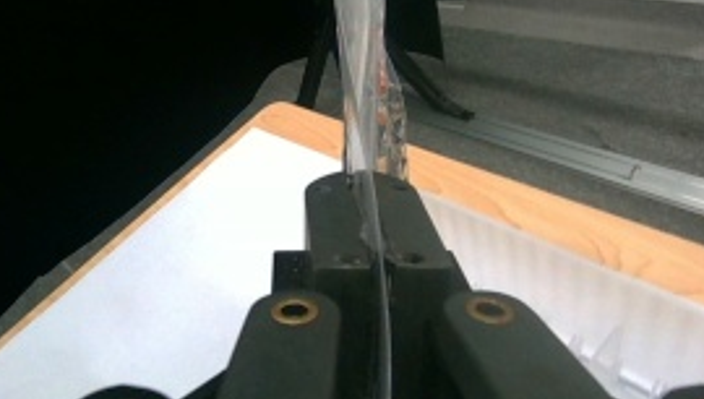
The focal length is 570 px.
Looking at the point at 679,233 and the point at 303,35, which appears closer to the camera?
the point at 679,233

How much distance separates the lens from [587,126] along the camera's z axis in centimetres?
143.6

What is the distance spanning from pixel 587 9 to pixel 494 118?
1.604ft

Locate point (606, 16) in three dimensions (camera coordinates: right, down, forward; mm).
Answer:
(732, -530, 1687)

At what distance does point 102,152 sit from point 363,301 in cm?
129.7

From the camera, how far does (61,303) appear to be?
546 mm

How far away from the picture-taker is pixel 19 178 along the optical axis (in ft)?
3.601

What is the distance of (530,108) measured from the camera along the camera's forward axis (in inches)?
60.32

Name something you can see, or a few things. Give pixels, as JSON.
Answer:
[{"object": "thin plastic film", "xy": [358, 32]}]

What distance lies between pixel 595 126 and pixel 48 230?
130.7 centimetres

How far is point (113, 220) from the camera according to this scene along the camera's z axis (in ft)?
4.358

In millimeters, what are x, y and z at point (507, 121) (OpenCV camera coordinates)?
(405, -207, 1527)

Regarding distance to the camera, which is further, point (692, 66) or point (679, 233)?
point (692, 66)

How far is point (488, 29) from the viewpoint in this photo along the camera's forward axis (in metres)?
1.816

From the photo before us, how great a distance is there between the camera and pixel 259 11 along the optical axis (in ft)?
4.807

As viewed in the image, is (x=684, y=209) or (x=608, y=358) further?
(x=684, y=209)

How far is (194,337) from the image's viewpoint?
0.478m

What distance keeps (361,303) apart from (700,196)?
1346 mm
